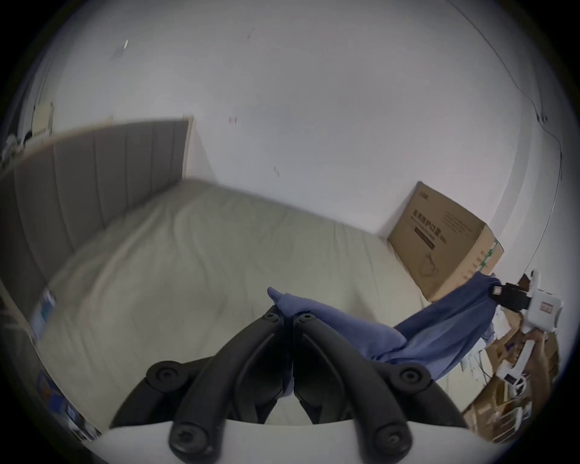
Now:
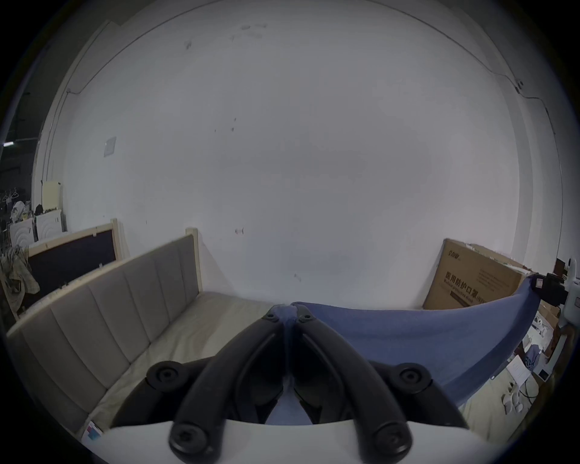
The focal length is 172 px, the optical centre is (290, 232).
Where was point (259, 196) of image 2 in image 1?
[259, 93]
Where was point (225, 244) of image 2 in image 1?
[217, 132]
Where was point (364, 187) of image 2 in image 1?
[354, 107]
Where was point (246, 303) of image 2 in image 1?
[225, 188]
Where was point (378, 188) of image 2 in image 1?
[366, 112]
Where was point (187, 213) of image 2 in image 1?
[187, 102]
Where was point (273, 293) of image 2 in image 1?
[252, 184]
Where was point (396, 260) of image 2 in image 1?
[369, 180]
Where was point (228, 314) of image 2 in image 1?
[207, 192]
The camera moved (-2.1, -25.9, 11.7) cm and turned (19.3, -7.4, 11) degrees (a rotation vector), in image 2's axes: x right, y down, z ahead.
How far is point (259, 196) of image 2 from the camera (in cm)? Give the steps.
Same point in image 1: (259, 93)
Lens distortion: too large to triangulate
Estimated depth ~ 83.8 cm
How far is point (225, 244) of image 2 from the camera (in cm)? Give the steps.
Same point in image 1: (217, 132)
Lens distortion: too large to triangulate
Estimated depth ~ 90.5 cm
